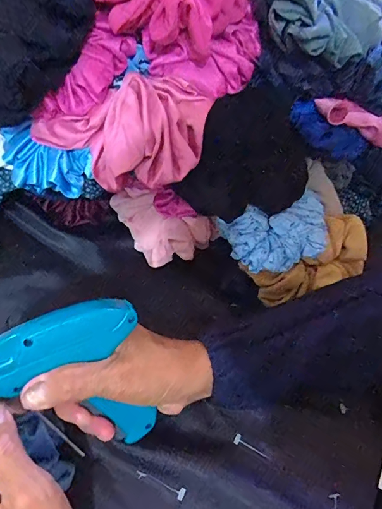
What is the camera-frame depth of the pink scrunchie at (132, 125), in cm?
29.7
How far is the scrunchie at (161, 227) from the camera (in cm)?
38.3
